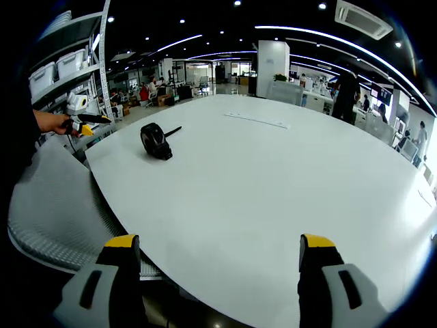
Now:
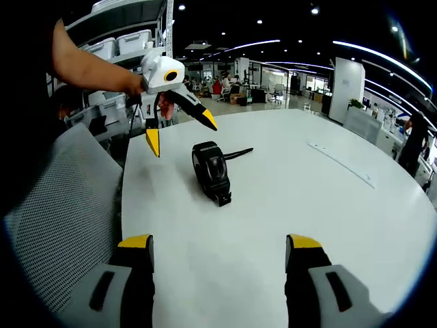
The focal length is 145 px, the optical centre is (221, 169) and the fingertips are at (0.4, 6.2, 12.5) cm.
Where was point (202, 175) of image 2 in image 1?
[150, 144]
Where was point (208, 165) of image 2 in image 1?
[153, 135]
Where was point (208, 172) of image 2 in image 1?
[154, 140]
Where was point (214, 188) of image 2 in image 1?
[159, 148]
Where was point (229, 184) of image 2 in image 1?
[168, 145]
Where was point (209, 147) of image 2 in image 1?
[151, 125]
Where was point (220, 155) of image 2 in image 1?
[159, 129]
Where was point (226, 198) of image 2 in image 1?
[168, 153]
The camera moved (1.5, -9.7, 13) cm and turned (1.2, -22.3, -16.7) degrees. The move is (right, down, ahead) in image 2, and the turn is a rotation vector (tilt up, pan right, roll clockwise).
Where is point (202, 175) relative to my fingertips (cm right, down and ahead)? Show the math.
In image 1: (150, 144)
Lens distortion: too large to triangulate
Depth by eye ≈ 24.8 cm
Right of the camera = (x − centre x) × depth / focal length = (202 − 221) × 24.8 / 145 = -3.2 cm
Down from the camera = (y − centre y) × depth / focal length = (175 − 169) × 24.8 / 145 = 1.0 cm
From the fingertips = (right, down, depth) − fingertips = (-3.2, 1.0, 24.8) − (0.4, 6.2, 12.5) = (-3.6, -5.2, 12.3) cm
Would closing now pinch that exact spot? no
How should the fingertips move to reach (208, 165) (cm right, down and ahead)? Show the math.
In image 1: (153, 135)
Lens distortion: too large to triangulate
Depth by eye ≈ 22.8 cm
Right of the camera = (x − centre x) × depth / focal length = (208 − 221) × 22.8 / 145 = -2.0 cm
Down from the camera = (y − centre y) × depth / focal length = (165 − 169) × 22.8 / 145 = -0.6 cm
From the fingertips = (right, down, depth) − fingertips = (-2.0, -0.6, 22.8) − (0.4, 6.2, 12.5) = (-2.4, -6.8, 10.3) cm
Would closing now pinch that exact spot? no
